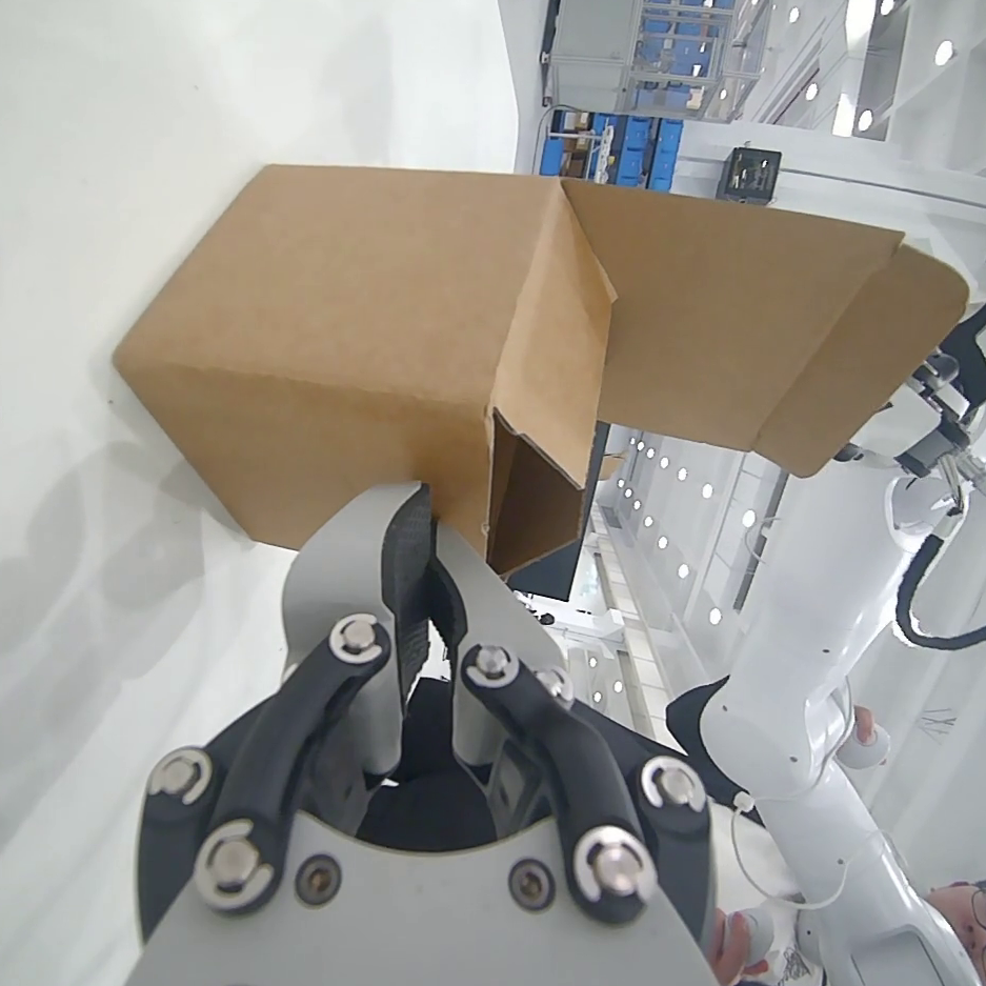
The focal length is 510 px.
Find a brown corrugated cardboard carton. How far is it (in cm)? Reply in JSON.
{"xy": [358, 328], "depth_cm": 10.7}
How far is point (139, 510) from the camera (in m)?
0.118
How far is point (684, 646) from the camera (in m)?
5.961
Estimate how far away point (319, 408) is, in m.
0.105
